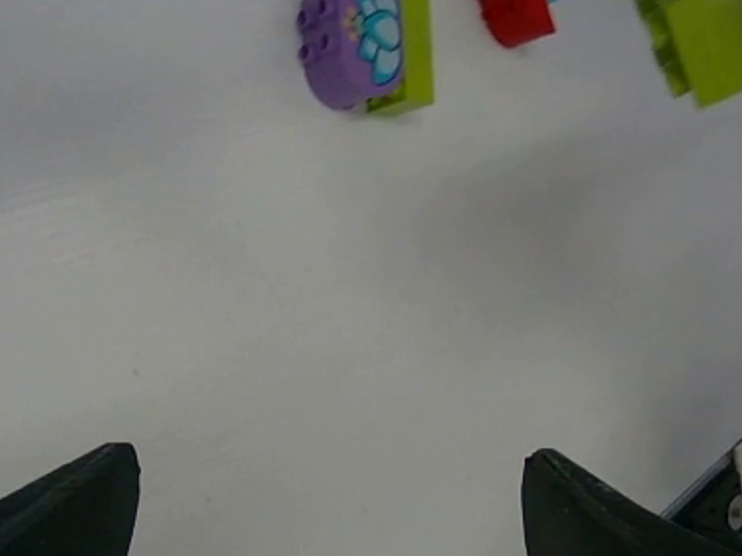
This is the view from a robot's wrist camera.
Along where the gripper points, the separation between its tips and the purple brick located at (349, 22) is 264 millimeters.
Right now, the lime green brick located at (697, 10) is 145 millimeters from the gripper tips.
